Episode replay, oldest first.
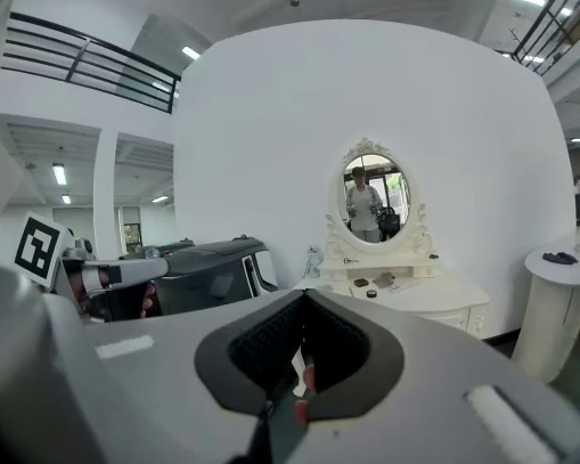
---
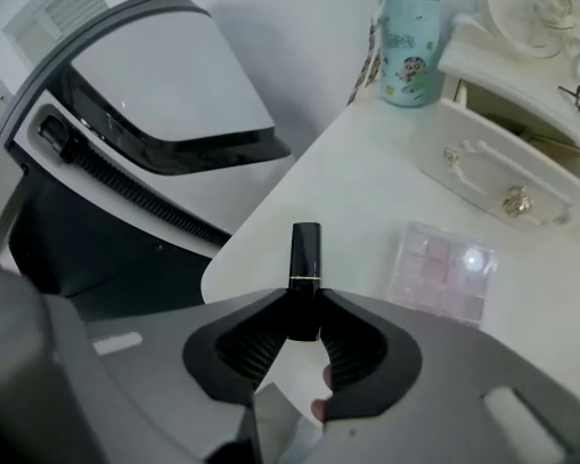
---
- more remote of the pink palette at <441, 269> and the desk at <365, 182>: the desk
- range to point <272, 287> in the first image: 1.156 metres
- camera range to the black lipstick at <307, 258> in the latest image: 0.121 metres
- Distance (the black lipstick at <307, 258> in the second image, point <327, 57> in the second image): 0.403 metres
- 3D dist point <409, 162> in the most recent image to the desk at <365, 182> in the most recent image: 0.056 metres
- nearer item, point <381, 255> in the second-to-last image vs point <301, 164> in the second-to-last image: point <381, 255> in the second-to-last image
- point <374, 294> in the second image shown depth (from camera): 0.119 metres
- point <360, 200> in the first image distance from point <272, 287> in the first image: 0.826 metres
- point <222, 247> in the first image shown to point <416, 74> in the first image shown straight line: 1.678 metres
